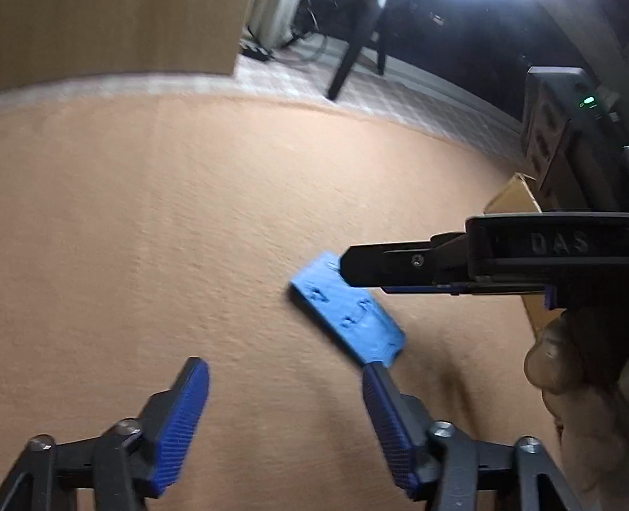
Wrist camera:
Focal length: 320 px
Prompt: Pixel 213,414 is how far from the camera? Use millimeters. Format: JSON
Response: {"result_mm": 137}

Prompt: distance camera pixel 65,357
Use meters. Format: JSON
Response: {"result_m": 0.120}

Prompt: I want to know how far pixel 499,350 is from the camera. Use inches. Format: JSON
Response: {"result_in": 9.1}

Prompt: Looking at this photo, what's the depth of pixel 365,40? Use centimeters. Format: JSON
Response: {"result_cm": 31.4}

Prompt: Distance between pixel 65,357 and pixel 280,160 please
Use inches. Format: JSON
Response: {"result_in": 8.1}

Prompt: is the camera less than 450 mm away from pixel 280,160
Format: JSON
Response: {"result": true}

